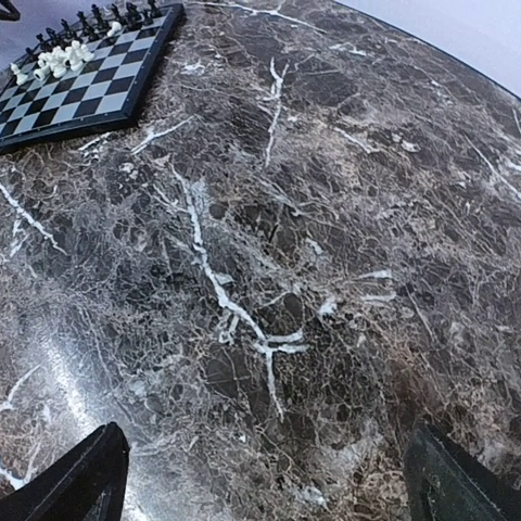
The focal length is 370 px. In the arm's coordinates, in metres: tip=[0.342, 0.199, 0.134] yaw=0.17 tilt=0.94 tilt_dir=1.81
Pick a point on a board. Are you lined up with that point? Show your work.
Board: pixel (97, 98)
Spot straight below the gripper: (286, 448)
Offset right in the picture ≈ -0.202 m
Offset up in the picture ≈ 0.339 m
Picture right, in the arm's axes = (cos(yaw), sin(yaw)) = (cos(0.17), sin(0.17)) = (0.986, 0.169)
Picture up, in the arm's axes = (-sin(yaw), cos(yaw)) = (-0.169, 0.986)
Move = offset right · picture right + offset up · picture up = -0.202 · (0.986, 0.169) + 0.339 · (-0.169, 0.986) = (-0.256, 0.300) m
Target = tip + move = (0.342, 0.199) + (-0.256, 0.300) = (0.086, 0.499) m
Distance to move = √((-0.256)² + 0.300²) = 0.394 m
Lined up (within 0.02 m)? 0.394 ≥ 0.02, so no
